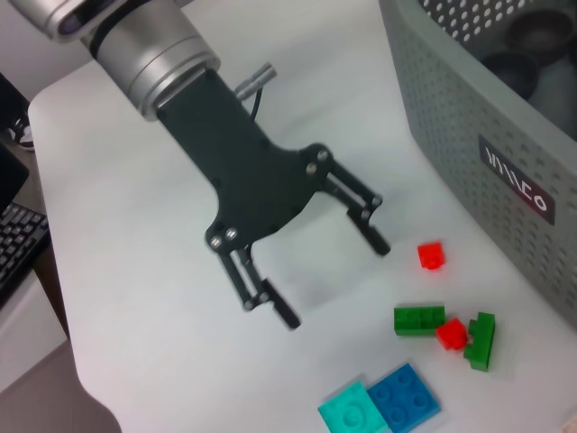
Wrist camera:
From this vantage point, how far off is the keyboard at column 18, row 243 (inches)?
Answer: Looks like 30.7 inches.
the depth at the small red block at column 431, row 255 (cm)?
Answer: About 36.0 centimeters from the camera.
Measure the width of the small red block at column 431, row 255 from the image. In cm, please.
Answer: That'd be about 1.5 centimeters.
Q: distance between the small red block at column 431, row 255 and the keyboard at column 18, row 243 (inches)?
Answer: That's roughly 25.1 inches.
